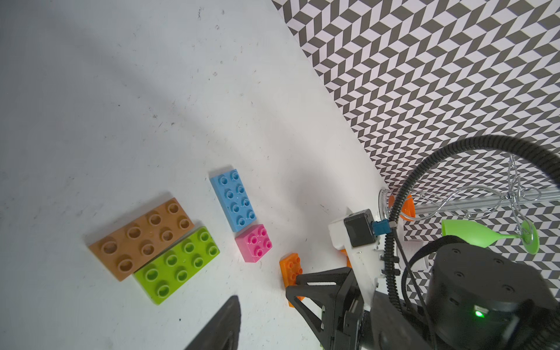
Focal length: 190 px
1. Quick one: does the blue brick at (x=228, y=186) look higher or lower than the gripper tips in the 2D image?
Higher.
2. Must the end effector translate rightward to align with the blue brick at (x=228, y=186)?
No.
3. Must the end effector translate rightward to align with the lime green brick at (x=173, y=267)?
No.
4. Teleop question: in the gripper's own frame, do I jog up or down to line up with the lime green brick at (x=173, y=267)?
Down.
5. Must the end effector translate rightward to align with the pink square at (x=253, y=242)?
No.
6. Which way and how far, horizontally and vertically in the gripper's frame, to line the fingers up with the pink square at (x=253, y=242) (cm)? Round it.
Left 5 cm, down 7 cm.
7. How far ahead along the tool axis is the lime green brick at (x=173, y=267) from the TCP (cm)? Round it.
Around 7 cm.
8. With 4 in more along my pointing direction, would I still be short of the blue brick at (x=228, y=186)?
Yes.
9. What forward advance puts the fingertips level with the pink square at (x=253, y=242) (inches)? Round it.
Around 5 in.
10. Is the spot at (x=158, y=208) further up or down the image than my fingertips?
Up.
